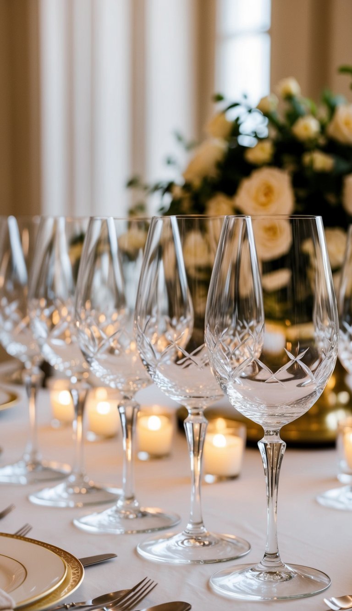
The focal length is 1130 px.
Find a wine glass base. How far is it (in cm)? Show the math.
Position in the image: (269, 583)
Edges: (209, 581), (329, 581)
Span in pixels = 329 − 209 = 120 px
Physical span ≈ 7.7 cm
Distance = focal length × physical span ÷ span in pixels = 1130 × 7.7 ÷ 120 = 72.5 cm
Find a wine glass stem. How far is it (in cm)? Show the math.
Position in the image: (271, 481)
Edges: (271, 431), (271, 569)
Span in pixels = 569 − 431 = 138 px
Physical span ≈ 9.0 cm
Distance = focal length × physical span ÷ span in pixels = 1130 × 9.0 ÷ 138 = 73.7 cm
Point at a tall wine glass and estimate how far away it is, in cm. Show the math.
Position in the image: (272, 361)
Edges: (269, 597), (276, 215)
Span in pixels = √((276 − 269)² + (597 − 215)²) = 382 px
Physical span ≈ 24.4 cm
Distance = focal length × physical span ÷ span in pixels = 1130 × 24.4 ÷ 382 = 72.2 cm
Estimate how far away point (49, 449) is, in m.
1.102
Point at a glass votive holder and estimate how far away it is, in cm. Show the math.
Position in the image: (223, 449)
Edges: (217, 481), (229, 420)
Span in pixels = √((229 − 217)² + (481 − 420)²) = 62 px
Physical span ≈ 5.4 cm
Distance = focal length × physical span ÷ span in pixels = 1130 × 5.4 ÷ 62 = 98.4 cm
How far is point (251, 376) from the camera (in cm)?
71.6
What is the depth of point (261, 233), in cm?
71.1
